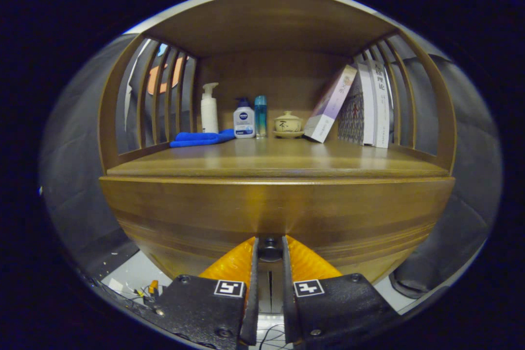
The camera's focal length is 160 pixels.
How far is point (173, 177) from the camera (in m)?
0.137
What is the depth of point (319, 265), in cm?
9.0
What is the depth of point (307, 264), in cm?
9.3
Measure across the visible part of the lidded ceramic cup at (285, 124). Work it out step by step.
True span ≈ 7.2 cm
Edges: (274, 124), (302, 124)
Span in pixels = 302 - 274 = 28 px
